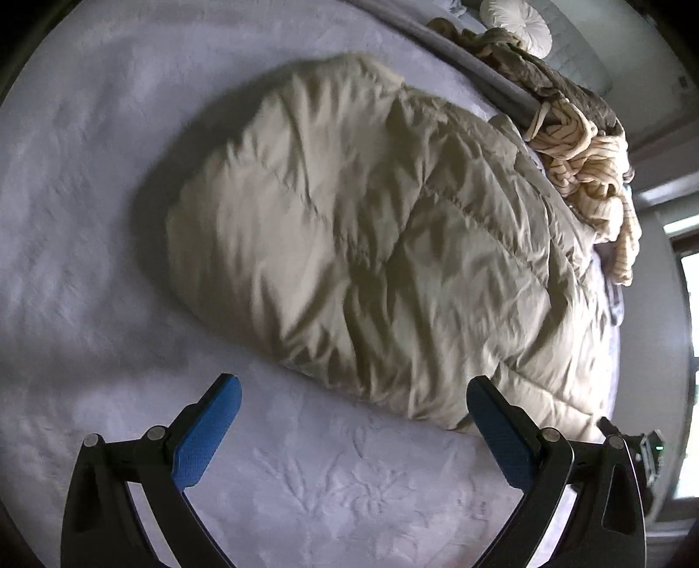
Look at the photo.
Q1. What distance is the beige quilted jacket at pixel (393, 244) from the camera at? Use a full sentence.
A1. The beige quilted jacket at pixel (393, 244) has a depth from the camera of 0.13 metres.

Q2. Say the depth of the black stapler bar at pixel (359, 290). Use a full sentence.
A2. The camera can't see the black stapler bar from here.

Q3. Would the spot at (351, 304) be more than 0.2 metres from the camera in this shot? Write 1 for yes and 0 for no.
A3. 0

